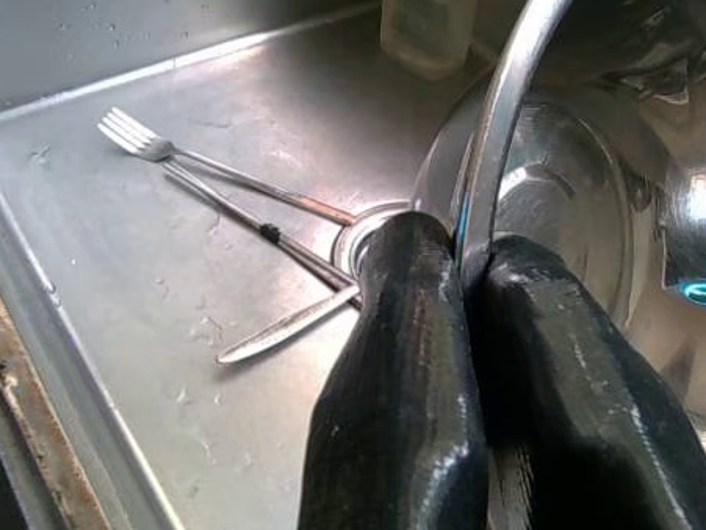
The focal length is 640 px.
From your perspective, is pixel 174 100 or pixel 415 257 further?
pixel 174 100

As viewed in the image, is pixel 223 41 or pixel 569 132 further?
pixel 223 41

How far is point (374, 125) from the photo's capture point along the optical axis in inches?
20.47

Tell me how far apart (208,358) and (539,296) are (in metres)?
0.330

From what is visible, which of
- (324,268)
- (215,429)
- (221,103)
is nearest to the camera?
(215,429)

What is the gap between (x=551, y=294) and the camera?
0.072m

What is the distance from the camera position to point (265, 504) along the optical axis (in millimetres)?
324

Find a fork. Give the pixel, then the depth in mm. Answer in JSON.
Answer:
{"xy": [143, 139], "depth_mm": 474}

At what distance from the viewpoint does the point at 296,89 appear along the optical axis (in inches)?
21.01

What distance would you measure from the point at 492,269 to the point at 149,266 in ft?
1.199

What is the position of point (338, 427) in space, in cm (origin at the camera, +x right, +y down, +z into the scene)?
(-0.1, 1.6, 6.1)

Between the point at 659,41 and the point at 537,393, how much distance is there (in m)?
0.115

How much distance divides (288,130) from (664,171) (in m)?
0.379

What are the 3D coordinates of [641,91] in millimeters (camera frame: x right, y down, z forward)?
(73, -44, 152)

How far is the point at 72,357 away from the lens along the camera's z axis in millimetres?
363

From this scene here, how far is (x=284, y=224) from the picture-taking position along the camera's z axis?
1.475 feet

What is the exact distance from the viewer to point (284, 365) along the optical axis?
0.379m

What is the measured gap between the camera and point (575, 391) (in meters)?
0.061
